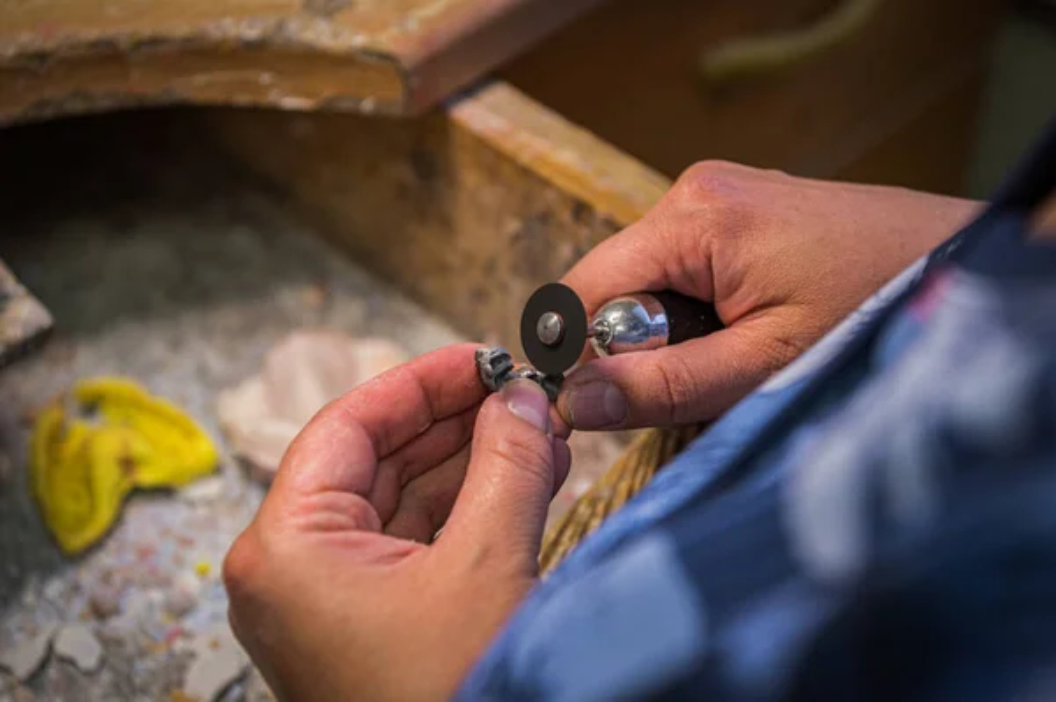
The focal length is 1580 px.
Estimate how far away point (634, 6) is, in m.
0.59
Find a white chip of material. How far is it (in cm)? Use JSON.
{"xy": [298, 389], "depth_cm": 52.5}
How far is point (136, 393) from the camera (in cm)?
53.2
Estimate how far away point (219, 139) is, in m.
0.62
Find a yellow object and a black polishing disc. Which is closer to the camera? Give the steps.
Yellow object: pixel (110, 456), depth: about 50.9 cm
Black polishing disc: pixel (569, 324), depth: about 36.6 cm
Comparison: 36.6 < 50.9
Closer to the camera: black polishing disc
